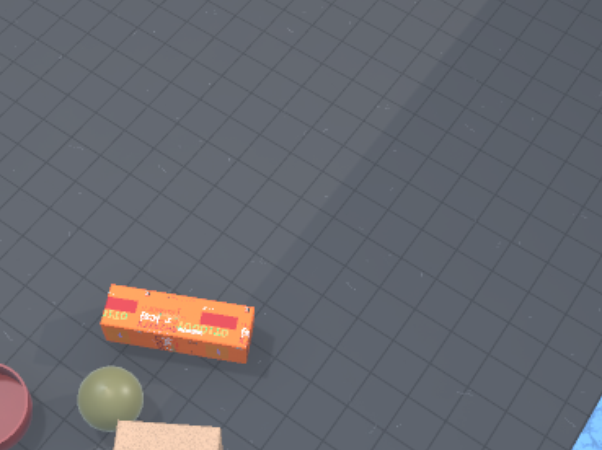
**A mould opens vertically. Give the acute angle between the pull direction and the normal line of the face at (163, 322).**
0°

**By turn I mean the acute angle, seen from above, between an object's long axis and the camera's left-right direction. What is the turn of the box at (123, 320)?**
8°

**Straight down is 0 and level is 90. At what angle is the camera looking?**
31°

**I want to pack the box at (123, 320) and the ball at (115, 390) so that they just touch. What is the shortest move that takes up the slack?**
2.5 centimetres

